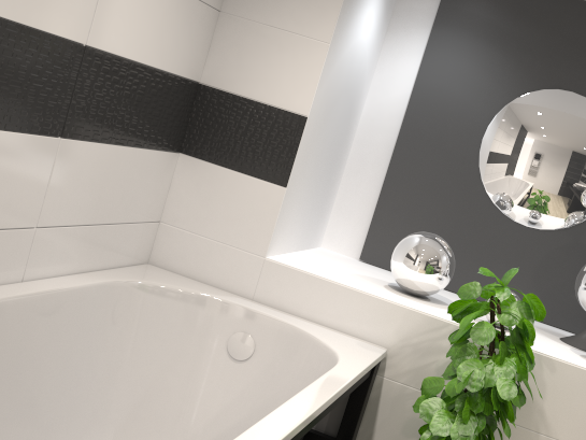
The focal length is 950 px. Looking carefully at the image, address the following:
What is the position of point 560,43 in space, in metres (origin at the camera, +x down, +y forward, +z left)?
(-0.77, 4.13, -1.17)

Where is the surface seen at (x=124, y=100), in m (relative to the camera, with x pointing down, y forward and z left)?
(-0.39, 3.19, 0.55)

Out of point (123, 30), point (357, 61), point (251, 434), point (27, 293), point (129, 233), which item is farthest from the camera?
point (357, 61)

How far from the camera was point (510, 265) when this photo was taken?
420 cm

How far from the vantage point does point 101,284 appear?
3.24 m

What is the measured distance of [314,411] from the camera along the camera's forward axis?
2478 mm

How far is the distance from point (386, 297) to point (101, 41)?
1395 mm

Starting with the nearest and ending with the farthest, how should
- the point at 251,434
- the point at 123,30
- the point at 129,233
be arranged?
the point at 251,434 → the point at 123,30 → the point at 129,233

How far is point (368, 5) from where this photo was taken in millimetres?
3915

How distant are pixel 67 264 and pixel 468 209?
1.88 metres

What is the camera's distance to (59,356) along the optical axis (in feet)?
10.0

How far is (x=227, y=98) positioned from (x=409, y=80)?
103 cm

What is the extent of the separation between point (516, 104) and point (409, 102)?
1.58 feet

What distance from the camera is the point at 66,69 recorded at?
2801 mm

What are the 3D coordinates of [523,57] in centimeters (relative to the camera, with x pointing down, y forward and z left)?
(-72, 417, -101)

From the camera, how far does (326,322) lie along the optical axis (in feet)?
11.8

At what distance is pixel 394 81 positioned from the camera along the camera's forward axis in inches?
172

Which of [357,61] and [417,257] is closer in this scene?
[417,257]

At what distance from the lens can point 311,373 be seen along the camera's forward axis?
332 cm

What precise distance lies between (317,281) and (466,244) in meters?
0.96

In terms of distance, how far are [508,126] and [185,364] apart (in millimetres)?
1765

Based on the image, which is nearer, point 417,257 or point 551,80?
point 417,257
